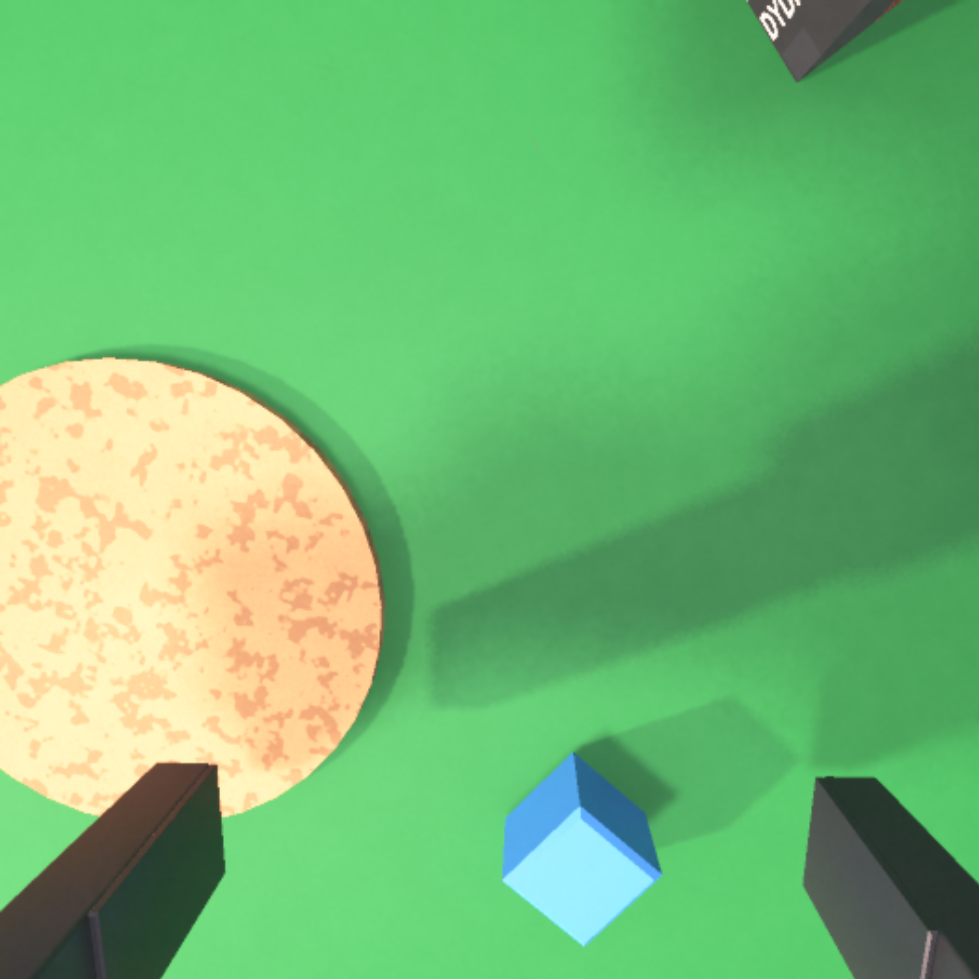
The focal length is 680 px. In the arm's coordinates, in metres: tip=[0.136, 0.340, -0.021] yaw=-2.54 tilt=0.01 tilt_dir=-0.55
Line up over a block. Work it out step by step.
Block: at (579, 849)
Going straight down, the gripper lands at: (517, 741)
Error right in the image ≈ 0.013 m
Error up in the image ≈ -0.010 m
Image right, in the arm's axes = (cos(yaw), sin(yaw)) = (cos(-2.54), sin(-2.54)) = (-0.824, -0.566)
Image up, in the arm's axes = (-sin(yaw), cos(yaw)) = (0.566, -0.824)
Move = error right × image right + error up × image up = 0.013 × (-0.824, -0.566) + (-0.010) × (0.566, -0.824) = (-0.016, 0.001) m
Target = tip + move = (0.136, 0.340) + (-0.016, 0.001) = (0.120, 0.341) m
Length of the move = √((-0.016)² + 0.001²) = 0.016 m
Lined up to begin with (within 0.02 m)? 0.016 < 0.02, so yes
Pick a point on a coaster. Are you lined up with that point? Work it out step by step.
Coaster: at (174, 587)
Going straight down, the gripper lands at: (517, 741)
Error right in the image ≈ -0.070 m
Error up in the image ≈ 0.035 m
Image right, in the arm's axes = (cos(yaw), sin(yaw)) = (cos(-2.54), sin(-2.54)) = (-0.824, -0.566)
Image up, in the arm's axes = (-sin(yaw), cos(yaw)) = (0.566, -0.824)
Move = error right × image right + error up × image up = -0.070 × (-0.824, -0.566) + 0.035 × (0.566, -0.824) = (0.077, 0.011) m
Target = tip + move = (0.136, 0.340) + (0.077, 0.011) = (0.213, 0.351) m
Length of the move = √(0.077² + 0.011²) = 0.078 m
Lined up (within 0.02 m)? 0.078 ≥ 0.02, so no
